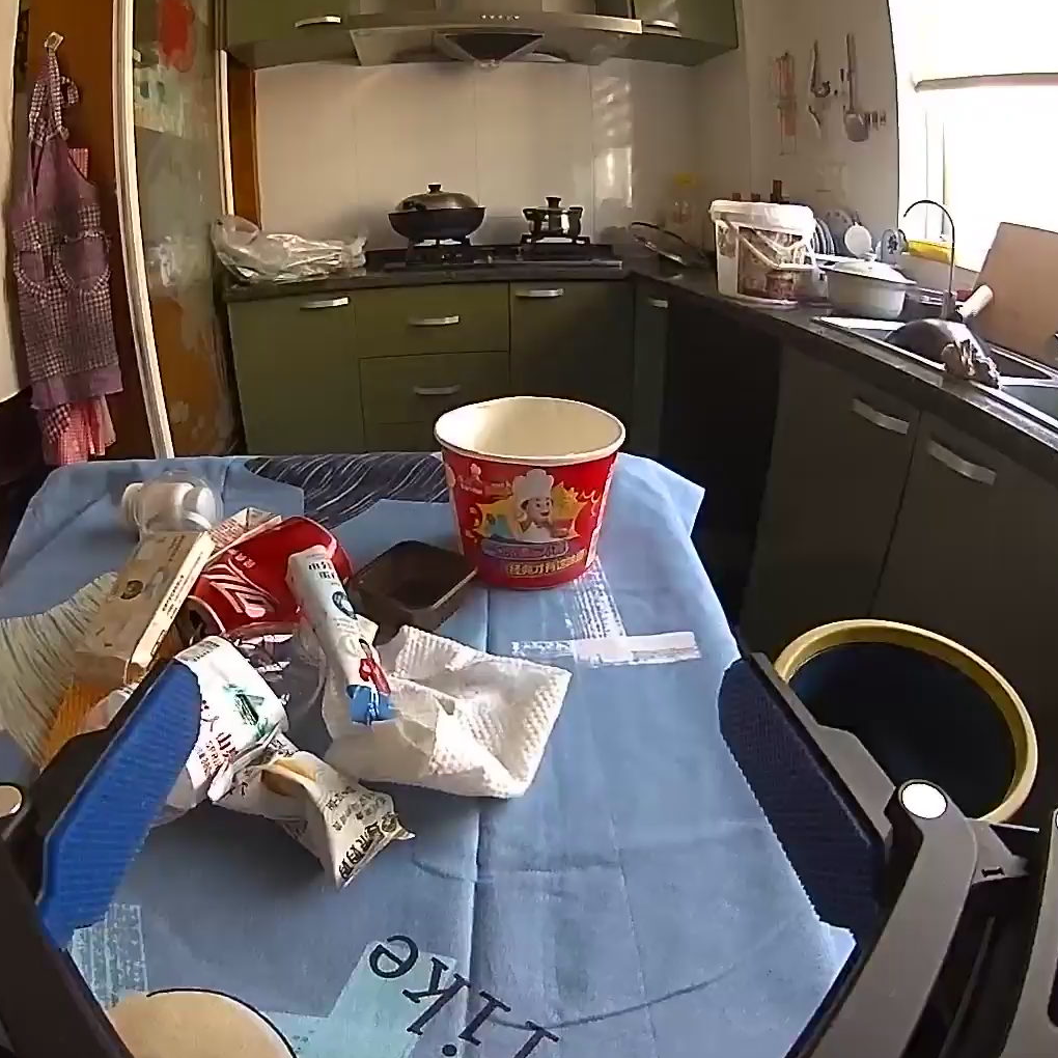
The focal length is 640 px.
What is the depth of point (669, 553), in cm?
48.1
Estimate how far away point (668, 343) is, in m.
1.66
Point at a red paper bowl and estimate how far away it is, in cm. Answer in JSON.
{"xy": [527, 491], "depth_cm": 41.2}
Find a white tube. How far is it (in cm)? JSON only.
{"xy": [339, 625], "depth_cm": 33.1}
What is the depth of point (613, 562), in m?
0.48
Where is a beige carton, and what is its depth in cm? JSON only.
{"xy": [150, 601], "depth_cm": 34.7}
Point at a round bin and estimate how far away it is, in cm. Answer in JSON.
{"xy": [909, 716], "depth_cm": 42.8}
